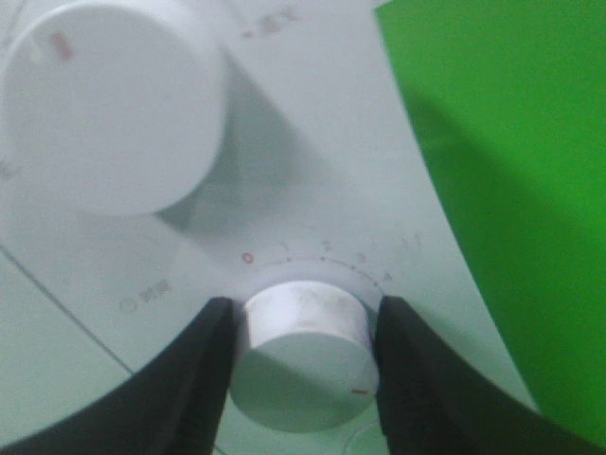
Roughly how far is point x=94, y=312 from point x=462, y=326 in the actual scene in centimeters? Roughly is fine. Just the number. 10
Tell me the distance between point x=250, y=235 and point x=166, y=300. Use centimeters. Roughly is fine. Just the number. 3
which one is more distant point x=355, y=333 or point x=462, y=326 point x=462, y=326
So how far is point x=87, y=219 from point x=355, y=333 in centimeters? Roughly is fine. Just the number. 7
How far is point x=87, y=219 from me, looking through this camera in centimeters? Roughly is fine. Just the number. 11
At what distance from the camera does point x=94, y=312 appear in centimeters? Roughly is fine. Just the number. 12
